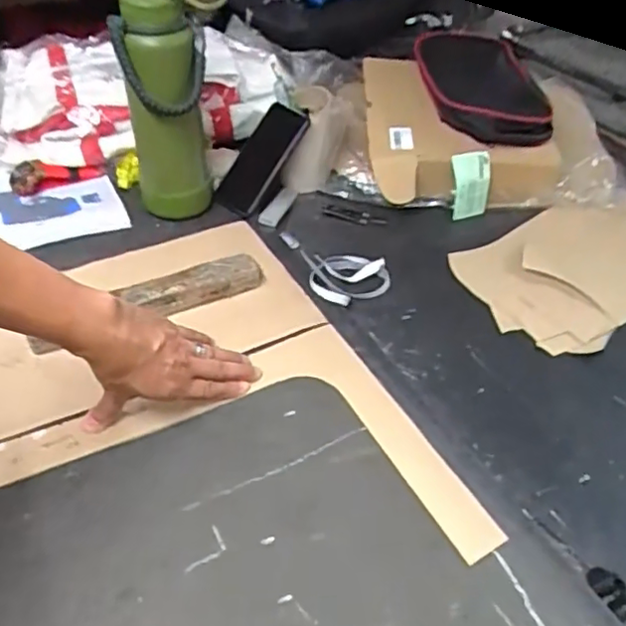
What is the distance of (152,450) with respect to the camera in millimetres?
581

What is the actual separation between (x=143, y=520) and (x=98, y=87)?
747mm

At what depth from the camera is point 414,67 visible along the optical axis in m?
1.049

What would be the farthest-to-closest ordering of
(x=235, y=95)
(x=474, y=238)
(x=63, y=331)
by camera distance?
(x=235, y=95) → (x=474, y=238) → (x=63, y=331)

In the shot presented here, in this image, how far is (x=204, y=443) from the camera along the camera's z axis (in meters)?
0.593

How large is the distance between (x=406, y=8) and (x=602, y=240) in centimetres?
68.4

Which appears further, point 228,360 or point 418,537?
point 228,360

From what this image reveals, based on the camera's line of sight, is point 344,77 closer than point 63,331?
No

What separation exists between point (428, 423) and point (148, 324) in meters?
0.282

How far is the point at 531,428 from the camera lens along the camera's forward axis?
0.616 m

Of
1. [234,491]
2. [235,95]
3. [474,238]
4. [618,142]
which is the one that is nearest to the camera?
[234,491]

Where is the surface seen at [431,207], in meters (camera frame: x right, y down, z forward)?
(0.173, -0.154, 0.917)

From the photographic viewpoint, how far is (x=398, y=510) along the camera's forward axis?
1.742 ft

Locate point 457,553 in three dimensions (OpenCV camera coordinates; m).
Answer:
(0.115, 0.192, 0.503)

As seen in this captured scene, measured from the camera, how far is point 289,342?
0.682 metres

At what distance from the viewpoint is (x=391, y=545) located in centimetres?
50.9

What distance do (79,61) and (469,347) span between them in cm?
87.6

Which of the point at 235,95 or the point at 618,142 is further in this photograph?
the point at 618,142

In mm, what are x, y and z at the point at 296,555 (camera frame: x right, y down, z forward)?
(-13, 196, 507)

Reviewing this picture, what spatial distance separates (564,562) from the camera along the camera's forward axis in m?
0.513

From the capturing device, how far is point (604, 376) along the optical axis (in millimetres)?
686

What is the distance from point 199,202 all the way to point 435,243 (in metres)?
0.332

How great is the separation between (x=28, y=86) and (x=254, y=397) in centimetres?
71.6
